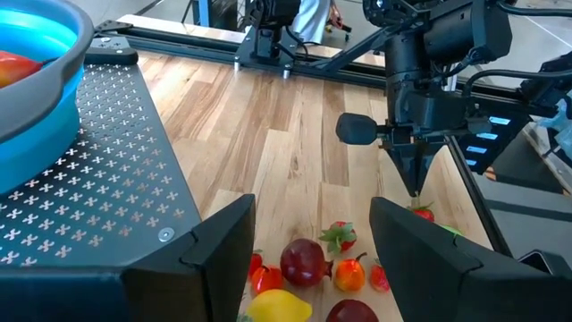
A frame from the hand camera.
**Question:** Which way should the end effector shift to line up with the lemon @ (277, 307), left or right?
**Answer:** Looks like left.

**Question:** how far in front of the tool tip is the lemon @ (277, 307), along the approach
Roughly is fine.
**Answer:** Approximately 10 centimetres.

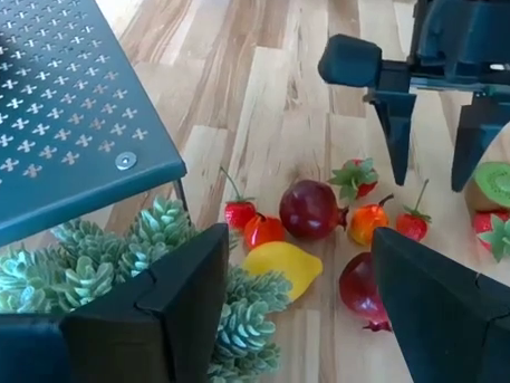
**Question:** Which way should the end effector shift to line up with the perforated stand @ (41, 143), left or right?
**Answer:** Looks like left.

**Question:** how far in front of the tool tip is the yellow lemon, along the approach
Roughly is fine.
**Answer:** Approximately 13 centimetres.

